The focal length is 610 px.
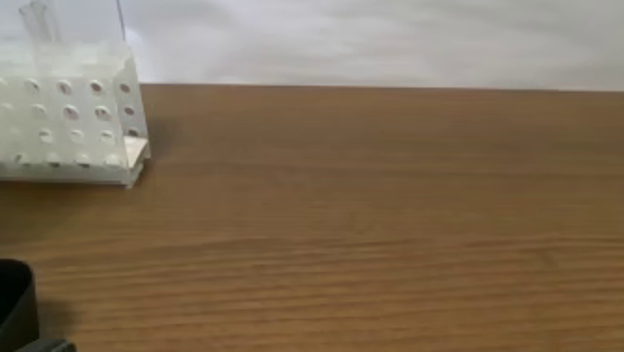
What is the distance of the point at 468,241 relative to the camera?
0.408m

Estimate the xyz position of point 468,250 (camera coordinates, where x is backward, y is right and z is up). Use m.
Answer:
(-0.400, 0.105, -0.050)

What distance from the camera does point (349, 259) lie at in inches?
15.52

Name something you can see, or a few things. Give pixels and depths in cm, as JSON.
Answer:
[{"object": "racked tube", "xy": [36, 25], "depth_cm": 45.0}]

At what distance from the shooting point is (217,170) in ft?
1.631

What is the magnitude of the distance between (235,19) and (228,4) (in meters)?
0.016

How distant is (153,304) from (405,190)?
0.660ft

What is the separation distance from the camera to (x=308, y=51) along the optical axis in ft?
2.049

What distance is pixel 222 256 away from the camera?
15.83 inches

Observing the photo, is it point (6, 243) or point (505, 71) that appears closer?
point (6, 243)

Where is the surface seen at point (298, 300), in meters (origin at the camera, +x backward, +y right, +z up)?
(-0.362, -0.007, -0.074)

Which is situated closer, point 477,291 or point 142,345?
point 142,345

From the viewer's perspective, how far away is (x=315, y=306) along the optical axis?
0.359 m

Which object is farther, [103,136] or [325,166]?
[325,166]

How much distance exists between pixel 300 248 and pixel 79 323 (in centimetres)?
13.8

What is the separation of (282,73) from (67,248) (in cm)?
30.0

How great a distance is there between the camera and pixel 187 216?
0.442m

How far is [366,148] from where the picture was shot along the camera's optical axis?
1.717ft
